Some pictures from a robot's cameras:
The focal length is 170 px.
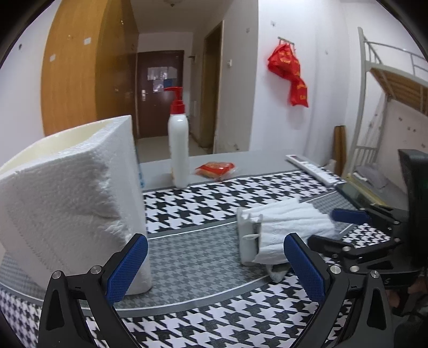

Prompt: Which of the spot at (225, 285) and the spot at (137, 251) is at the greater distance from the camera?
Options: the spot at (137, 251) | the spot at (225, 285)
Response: the spot at (225, 285)

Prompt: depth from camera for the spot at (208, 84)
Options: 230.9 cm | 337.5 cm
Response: 230.9 cm

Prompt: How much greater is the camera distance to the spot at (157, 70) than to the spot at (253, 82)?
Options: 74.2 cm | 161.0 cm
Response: 161.0 cm

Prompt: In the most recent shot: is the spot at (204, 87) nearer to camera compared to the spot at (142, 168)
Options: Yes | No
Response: No

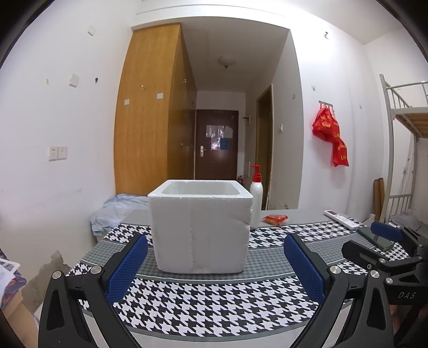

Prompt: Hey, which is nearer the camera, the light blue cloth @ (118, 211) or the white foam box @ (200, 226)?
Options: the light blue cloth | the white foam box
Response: the white foam box

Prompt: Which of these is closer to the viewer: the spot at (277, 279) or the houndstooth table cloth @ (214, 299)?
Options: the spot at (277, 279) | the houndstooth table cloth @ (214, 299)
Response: the houndstooth table cloth @ (214, 299)

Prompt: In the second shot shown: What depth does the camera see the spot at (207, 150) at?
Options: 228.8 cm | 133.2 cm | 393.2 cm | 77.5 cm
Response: 393.2 cm

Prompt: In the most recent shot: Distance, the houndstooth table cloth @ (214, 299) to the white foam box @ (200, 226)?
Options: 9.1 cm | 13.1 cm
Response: 13.1 cm

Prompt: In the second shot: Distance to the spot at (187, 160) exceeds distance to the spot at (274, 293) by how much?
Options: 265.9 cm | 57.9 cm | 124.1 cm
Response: 265.9 cm

